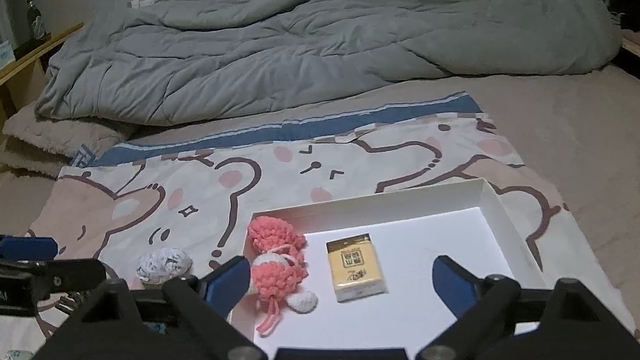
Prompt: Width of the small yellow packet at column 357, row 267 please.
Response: approximately 55 mm

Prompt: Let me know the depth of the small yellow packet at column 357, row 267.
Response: approximately 356 mm

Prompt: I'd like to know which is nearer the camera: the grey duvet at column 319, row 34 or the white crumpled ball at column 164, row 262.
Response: the white crumpled ball

